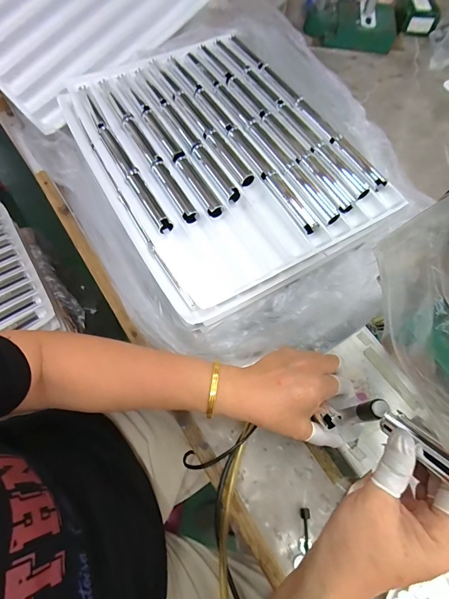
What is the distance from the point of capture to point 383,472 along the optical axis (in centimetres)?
22.6

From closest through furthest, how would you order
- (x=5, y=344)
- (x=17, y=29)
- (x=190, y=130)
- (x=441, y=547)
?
1. (x=441, y=547)
2. (x=5, y=344)
3. (x=190, y=130)
4. (x=17, y=29)

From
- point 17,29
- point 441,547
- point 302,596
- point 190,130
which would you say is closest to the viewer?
point 441,547

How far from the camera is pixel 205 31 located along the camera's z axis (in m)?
0.60

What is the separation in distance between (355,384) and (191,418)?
0.643ft

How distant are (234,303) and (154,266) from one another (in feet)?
0.36

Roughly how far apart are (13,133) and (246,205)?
1.608 ft

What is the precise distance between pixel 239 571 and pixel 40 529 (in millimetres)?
331

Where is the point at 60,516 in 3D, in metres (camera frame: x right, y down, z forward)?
(-0.123, 0.162, 0.240)

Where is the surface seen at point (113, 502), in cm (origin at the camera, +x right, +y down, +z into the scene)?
(-11.8, 21.7, 34.2)

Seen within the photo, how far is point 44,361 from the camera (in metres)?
0.30

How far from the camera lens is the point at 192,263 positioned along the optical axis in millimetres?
416

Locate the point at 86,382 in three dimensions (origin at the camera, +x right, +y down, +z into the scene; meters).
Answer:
(-0.129, 0.078, 0.300)

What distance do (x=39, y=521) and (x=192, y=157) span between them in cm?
40.5

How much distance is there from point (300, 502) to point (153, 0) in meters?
0.82

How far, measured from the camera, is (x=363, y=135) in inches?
18.07

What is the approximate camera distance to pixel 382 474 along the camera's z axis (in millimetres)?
226

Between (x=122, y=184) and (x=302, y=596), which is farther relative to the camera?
(x=122, y=184)

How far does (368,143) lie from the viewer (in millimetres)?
461

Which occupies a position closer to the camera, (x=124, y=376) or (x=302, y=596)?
(x=302, y=596)

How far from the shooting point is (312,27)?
752mm

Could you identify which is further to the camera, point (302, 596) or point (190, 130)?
point (190, 130)

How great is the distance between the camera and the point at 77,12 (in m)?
0.54
